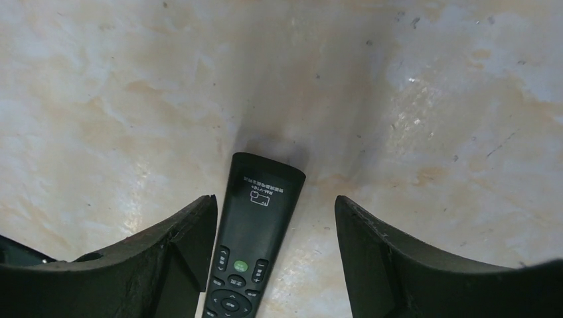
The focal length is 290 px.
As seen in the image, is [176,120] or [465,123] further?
[176,120]

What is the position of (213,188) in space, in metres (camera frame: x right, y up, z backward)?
(-0.041, -0.017, -0.173)

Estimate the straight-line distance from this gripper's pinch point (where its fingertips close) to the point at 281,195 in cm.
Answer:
0.5

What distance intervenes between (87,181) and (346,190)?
0.167 metres

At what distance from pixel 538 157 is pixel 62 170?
0.889 ft

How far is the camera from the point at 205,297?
0.674ft

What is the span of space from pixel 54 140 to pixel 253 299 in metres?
0.164

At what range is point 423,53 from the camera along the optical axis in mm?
122

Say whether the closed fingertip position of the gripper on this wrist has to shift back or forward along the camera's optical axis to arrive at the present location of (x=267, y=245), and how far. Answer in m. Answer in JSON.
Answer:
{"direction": "forward", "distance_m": 0.020}

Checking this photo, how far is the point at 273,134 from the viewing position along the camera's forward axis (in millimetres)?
150

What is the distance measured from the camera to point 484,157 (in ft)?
0.448

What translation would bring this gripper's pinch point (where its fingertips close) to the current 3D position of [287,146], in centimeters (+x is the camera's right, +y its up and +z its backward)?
(0.7, 2.8, -0.3)

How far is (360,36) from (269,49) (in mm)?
41

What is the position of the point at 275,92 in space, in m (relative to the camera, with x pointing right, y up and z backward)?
(-0.003, 0.033, -0.140)

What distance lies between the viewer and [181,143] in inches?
6.40

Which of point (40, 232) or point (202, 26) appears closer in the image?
point (202, 26)

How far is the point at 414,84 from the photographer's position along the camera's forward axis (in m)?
0.128

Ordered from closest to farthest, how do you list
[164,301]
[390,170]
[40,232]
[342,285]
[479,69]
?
[164,301] → [479,69] → [390,170] → [342,285] → [40,232]

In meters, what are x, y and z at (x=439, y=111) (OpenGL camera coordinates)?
(0.073, 0.023, -0.131)

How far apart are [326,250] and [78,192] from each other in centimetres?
17.2

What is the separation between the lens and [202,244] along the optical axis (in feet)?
0.391

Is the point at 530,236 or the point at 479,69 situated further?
the point at 530,236

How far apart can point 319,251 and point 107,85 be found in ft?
0.510

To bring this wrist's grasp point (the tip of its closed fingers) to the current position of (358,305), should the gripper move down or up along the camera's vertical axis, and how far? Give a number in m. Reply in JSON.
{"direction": "down", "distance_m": 0.032}

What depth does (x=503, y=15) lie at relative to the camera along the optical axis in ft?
0.364

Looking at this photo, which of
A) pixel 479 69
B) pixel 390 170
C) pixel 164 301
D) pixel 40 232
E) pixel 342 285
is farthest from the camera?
pixel 40 232

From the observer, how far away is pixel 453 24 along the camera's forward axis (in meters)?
0.115
